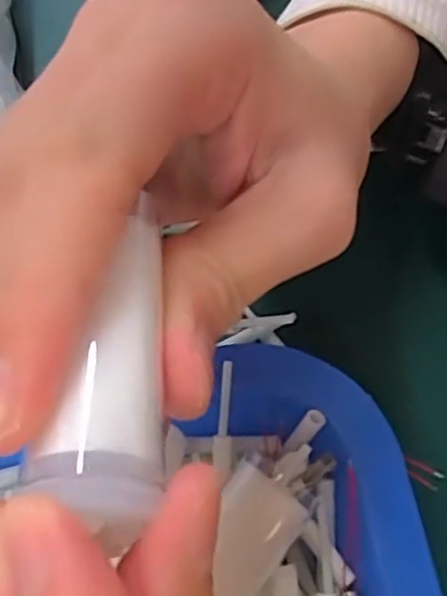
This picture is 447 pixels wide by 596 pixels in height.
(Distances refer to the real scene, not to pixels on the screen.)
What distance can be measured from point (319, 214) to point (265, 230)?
0.48 inches

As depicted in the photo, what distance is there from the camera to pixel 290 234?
128mm

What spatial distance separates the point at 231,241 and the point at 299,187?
0.019 metres

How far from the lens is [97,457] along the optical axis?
87mm

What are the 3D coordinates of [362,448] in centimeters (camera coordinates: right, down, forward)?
(3.6, 3.9, 18.0)

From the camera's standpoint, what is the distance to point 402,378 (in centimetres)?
21.5

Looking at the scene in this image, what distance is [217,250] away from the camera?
0.123 meters

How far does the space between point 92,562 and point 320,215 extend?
78 mm

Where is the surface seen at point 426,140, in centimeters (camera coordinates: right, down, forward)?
(6.8, -5.4, 22.2)

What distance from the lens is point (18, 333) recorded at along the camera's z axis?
8.8cm

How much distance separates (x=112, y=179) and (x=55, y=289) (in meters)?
0.018

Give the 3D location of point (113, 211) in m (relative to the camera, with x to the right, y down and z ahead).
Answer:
(-0.016, -0.013, 0.096)

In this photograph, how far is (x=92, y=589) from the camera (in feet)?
0.251

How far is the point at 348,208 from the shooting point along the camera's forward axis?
133 millimetres

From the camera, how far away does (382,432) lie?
182mm

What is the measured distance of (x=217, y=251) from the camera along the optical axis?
12.3 cm
